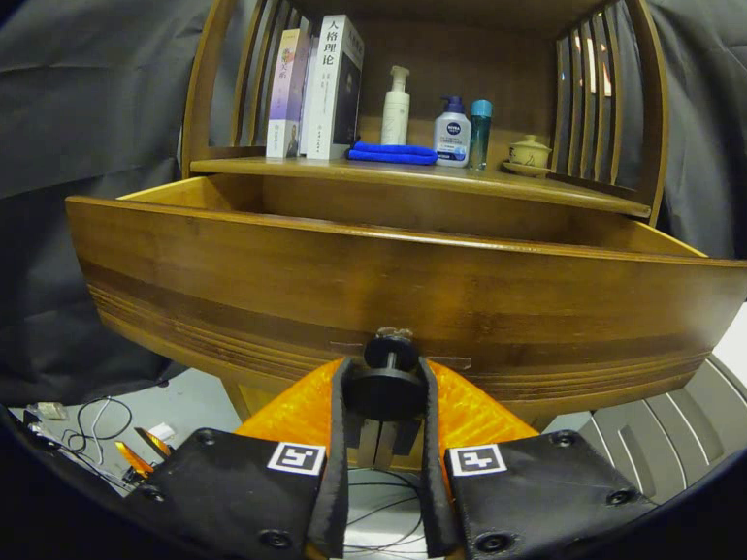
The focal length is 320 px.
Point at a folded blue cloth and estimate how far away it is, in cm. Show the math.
Position in the image: (392, 154)
Edges: (347, 150), (438, 157)
Apparent size = √((438 − 347)² + (157 − 150)²) = 91 px
Real size ≈ 13.9 cm
Depth = focal length × real size ÷ apparent size = 320 × 13.9 ÷ 91 = 48.9 cm
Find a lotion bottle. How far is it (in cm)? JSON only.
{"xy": [452, 133], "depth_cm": 49.4}
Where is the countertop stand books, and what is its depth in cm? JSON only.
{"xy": [318, 89], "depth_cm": 40.2}
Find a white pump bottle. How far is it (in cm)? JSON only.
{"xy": [396, 107], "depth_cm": 49.8}
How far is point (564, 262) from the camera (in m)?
0.131
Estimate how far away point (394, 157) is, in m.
0.463
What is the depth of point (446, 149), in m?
0.504
